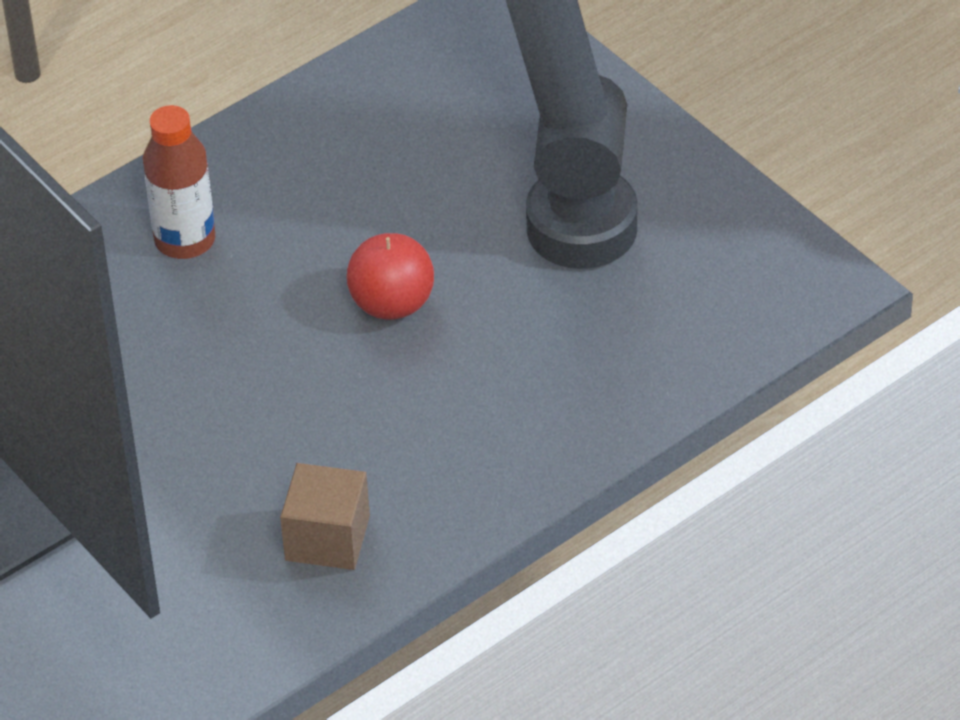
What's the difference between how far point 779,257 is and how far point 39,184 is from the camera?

2.0 feet.

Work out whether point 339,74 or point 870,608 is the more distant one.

Point 339,74.

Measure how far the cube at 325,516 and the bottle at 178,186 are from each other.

1.1 feet.

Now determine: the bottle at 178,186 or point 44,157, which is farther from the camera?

Point 44,157.

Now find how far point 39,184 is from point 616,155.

2.1 feet.

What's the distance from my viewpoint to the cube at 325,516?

8.3 feet.

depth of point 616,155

8.7 feet.

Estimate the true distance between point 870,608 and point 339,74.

2.3 feet.

